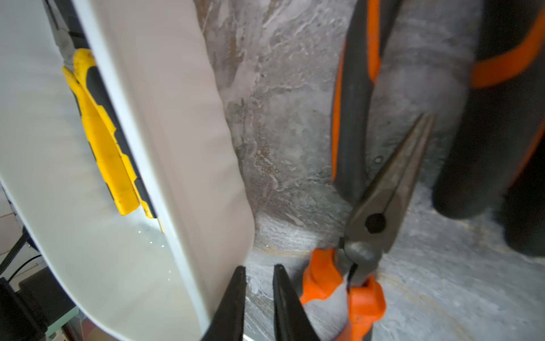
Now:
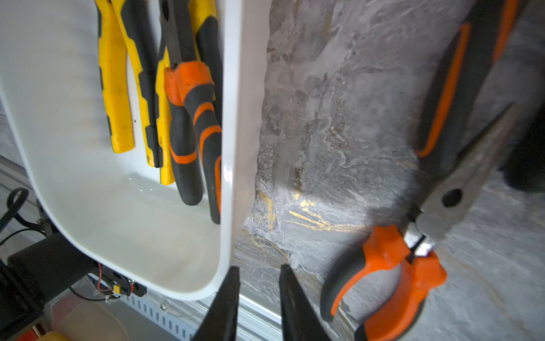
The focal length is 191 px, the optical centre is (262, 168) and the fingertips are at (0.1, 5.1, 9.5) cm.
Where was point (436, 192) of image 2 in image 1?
[357, 217]
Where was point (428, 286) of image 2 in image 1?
[367, 321]
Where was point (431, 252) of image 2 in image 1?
[367, 281]
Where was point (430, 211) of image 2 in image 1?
[356, 237]
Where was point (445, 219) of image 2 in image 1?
[373, 246]
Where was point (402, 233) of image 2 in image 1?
[334, 260]
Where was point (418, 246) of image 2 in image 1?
[351, 275]
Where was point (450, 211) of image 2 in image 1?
[377, 238]
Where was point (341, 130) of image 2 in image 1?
[267, 154]
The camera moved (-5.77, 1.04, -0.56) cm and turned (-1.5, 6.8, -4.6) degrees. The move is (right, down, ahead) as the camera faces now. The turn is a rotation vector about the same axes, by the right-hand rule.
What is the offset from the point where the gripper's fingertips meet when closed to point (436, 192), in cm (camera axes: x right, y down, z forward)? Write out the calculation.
Same point in image 1: (357, 217)
Lens distortion: small
Corrected for the turn = (357, 217) rotated by (1.5, -6.8, 4.6) degrees = (326, 216)
Disparity in x = 326 - 436 = -110 px
Pixels from centre = 326 - 262 = 64 px
Depth = (focal length × move right - pixels from centre × move ahead) / disparity = (191 × (-5.77) - 64 × (-0.56)) / (-110) = (-1102.07 - (-35.84)) / (-110) = -1066.23 / (-110) = 9.7 cm
Right of the camera = (x - centre x) × depth / focal length = (436 - 262) × 9.7 / 191 = 8.8 cm
Down from the camera = (y - centre y) × depth / focal length = (192 - 168) × 9.7 / 191 = 1.2 cm
From the fingertips = (right, down, depth) - fingertips = (8.8, 1.2, 9.7) - (0.1, 5.1, 9.5) = (8.7, -3.9, 0.2) cm
Between the fingers? no
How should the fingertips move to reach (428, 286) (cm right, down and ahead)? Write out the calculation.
Same point in image 1: (367, 321)
Lens distortion: small
Corrected for the turn = (367, 321) rotated by (1.5, -6.8, 4.6) degrees = (326, 312)
Disparity in x = 326 - 428 = -102 px
Pixels from centre = 326 - 262 = 64 px
Depth = (focal length × move right - pixels from centre × move ahead) / disparity = (191 × (-5.77) - 64 × (-0.56)) / (-102) = (-1102.07 - (-35.84)) / (-102) = -1066.23 / (-102) = 10.5 cm
Right of the camera ≈ 9.2 cm
Down from the camera ≈ 6.1 cm
From the fingertips = (right, down, depth) - fingertips = (9.2, 6.1, 10.5) - (0.1, 5.1, 9.5) = (9.1, 1.0, 1.0) cm
Between the fingers? no
